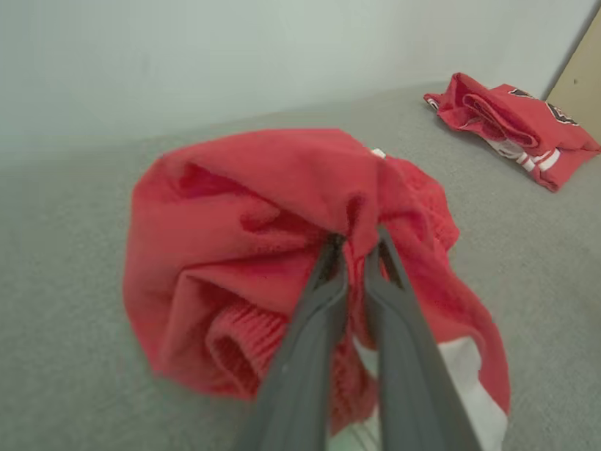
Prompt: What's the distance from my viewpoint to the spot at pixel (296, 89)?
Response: about 54.8 centimetres

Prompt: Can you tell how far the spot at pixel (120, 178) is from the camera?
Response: about 25.6 centimetres

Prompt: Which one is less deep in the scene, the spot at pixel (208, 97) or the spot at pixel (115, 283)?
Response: the spot at pixel (115, 283)

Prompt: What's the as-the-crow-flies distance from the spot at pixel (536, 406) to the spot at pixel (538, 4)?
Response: about 98.0 centimetres

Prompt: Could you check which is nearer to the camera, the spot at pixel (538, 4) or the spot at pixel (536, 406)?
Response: the spot at pixel (536, 406)

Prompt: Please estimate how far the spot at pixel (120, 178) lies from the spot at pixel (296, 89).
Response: about 36.1 centimetres

